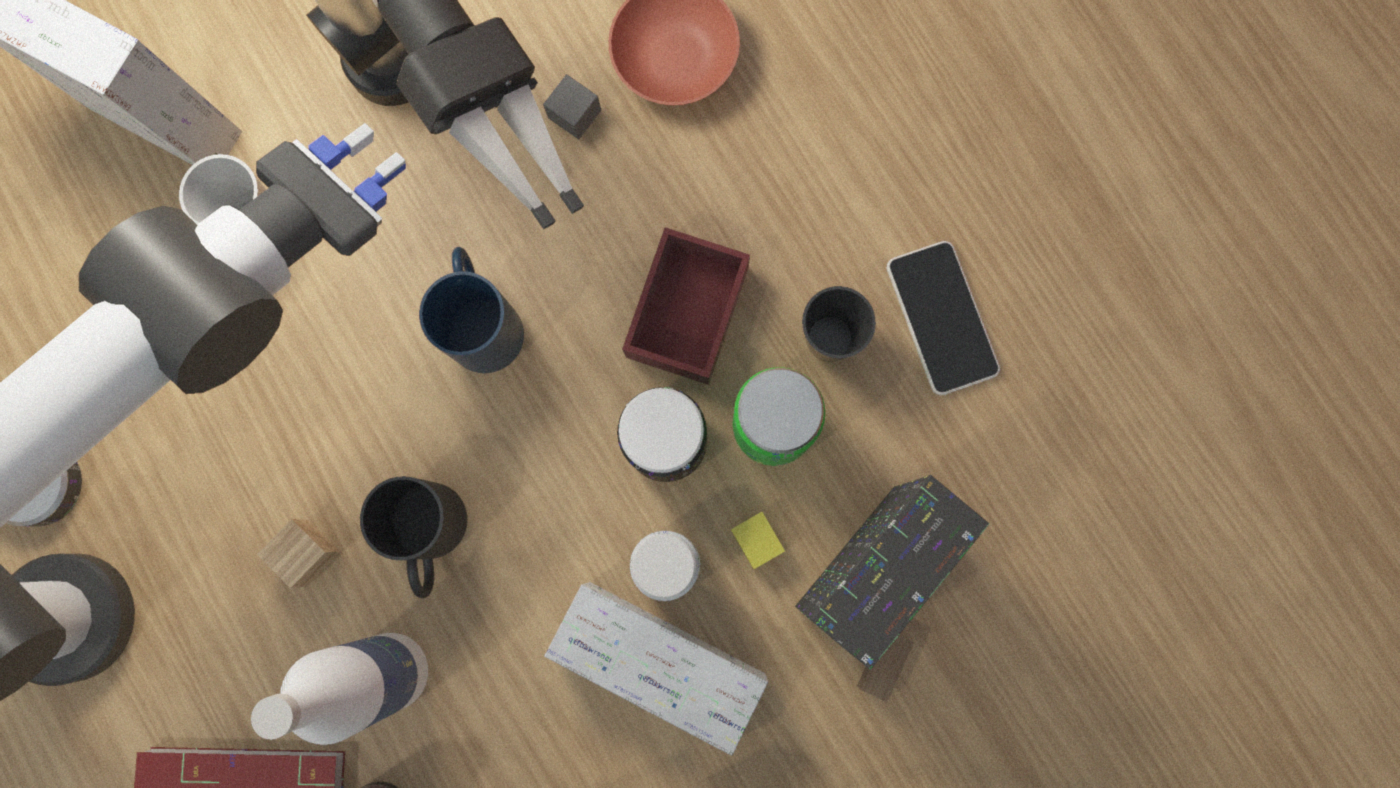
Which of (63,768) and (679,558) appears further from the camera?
(63,768)

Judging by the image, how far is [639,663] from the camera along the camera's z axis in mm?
1048

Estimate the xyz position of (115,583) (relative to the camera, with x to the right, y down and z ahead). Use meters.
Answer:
(-0.570, 0.185, 1.111)

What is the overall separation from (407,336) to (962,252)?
1.889ft

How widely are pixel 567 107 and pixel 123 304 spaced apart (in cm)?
49.5

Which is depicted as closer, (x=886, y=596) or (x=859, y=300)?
(x=886, y=596)

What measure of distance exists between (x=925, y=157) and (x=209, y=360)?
723 mm

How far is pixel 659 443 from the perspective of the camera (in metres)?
1.035

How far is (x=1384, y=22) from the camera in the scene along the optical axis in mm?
1196

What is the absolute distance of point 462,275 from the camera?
3.483 feet

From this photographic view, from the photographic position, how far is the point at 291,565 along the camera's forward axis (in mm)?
1090

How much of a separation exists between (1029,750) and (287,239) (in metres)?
0.820

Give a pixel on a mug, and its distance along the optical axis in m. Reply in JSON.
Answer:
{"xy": [413, 524], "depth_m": 1.136}

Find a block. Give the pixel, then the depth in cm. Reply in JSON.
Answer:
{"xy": [298, 553], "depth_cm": 109.1}

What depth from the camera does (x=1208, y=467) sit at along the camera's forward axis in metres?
1.137

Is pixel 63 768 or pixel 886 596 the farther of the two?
pixel 63 768

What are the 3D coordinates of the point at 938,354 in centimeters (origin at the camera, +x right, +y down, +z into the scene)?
(24.0, -4.0, 114.7)

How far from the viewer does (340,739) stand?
0.929m

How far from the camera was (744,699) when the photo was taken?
1042 millimetres
